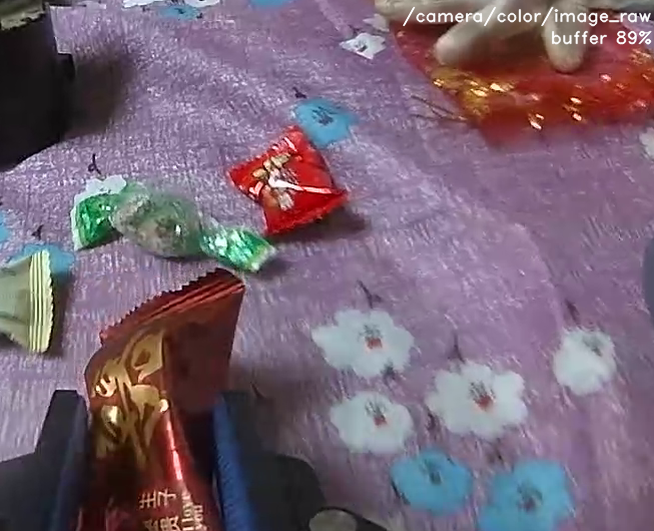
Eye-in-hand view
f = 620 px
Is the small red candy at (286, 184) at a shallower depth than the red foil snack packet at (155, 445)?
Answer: No.
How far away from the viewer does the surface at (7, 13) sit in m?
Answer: 0.198 metres.
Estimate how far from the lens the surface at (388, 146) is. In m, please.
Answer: 0.207 metres.
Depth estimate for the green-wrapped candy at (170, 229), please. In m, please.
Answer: 0.187 metres.
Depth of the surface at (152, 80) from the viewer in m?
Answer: 0.243 metres.
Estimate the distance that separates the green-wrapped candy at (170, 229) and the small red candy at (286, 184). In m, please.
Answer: 0.039 metres.
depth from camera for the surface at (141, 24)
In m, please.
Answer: 0.252 metres.
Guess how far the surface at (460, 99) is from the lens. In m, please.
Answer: 0.226 metres.
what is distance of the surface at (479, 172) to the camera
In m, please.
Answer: 0.218 metres.
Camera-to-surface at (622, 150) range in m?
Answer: 0.229 metres.
